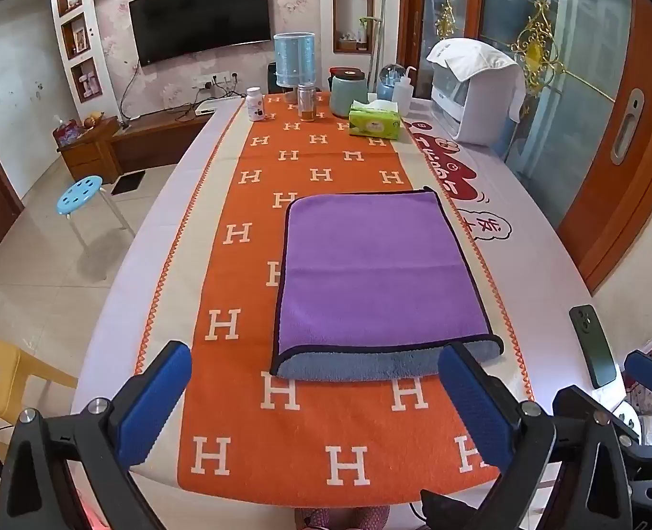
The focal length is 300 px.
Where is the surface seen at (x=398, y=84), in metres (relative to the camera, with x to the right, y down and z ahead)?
(0.231, -0.560, 0.776)

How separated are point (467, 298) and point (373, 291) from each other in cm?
14.3

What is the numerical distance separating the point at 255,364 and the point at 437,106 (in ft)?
2.907

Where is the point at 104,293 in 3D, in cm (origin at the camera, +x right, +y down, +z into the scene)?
(-123.1, 16.3, 129.6)

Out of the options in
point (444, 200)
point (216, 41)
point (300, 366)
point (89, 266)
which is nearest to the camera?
point (300, 366)

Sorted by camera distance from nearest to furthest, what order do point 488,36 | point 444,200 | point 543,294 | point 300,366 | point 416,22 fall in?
point 300,366 < point 543,294 < point 444,200 < point 488,36 < point 416,22

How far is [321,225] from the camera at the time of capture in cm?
48.7

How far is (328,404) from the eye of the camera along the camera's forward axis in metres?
0.306

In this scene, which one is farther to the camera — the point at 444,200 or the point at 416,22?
the point at 416,22

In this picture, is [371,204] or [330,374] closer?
[330,374]

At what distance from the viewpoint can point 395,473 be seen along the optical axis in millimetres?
253

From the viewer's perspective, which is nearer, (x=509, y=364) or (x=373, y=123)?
(x=509, y=364)

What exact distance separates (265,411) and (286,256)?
0.229 meters

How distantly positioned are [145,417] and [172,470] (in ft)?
0.914

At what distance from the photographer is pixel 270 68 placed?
1813 millimetres

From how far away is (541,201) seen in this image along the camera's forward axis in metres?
0.666

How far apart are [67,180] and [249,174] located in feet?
9.766

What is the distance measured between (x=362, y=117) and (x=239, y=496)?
78.8 cm

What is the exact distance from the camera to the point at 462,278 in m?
0.420

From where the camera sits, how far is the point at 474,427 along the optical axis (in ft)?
0.254

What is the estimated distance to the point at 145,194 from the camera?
1.820 metres

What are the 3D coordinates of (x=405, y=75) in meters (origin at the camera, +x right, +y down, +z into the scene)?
(0.256, -0.585, 0.757)

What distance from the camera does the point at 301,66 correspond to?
783mm
